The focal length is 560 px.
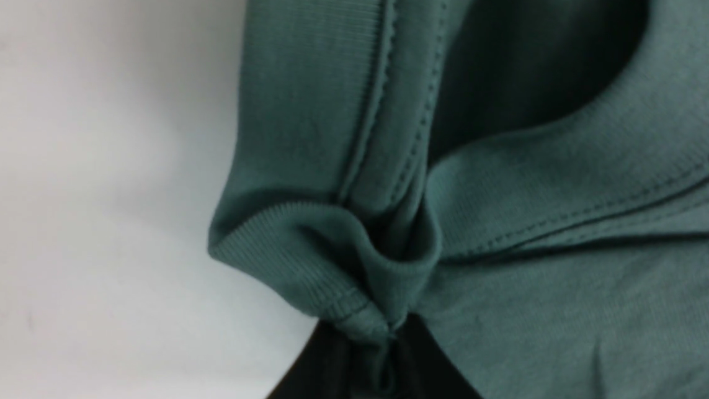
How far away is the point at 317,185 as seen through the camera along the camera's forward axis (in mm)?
108

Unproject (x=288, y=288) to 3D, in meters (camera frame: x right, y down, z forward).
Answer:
(-0.013, 0.018, 0.111)

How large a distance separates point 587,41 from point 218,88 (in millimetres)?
69

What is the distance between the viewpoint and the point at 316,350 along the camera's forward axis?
0.096 m

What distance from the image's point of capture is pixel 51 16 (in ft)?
0.326

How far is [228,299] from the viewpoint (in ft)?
0.386

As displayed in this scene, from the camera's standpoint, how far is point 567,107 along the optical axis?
114mm

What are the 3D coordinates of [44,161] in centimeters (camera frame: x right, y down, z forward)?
(-6.0, -0.7, 11.0)

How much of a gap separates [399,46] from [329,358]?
0.055 metres

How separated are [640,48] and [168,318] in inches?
4.34

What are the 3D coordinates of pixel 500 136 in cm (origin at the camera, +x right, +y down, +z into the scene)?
(3.0, -1.3, 11.6)

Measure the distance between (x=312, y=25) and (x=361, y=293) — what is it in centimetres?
5.0

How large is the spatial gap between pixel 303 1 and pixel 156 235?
0.054 meters

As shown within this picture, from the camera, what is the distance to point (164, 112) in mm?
104

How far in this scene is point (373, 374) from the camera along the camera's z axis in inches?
4.10

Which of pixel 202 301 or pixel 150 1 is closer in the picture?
pixel 150 1

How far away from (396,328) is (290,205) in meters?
0.031

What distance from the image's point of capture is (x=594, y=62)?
0.357 ft

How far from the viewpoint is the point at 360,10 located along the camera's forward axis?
0.318 feet

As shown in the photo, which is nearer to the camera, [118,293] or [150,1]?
[150,1]

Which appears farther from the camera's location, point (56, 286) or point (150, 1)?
point (56, 286)
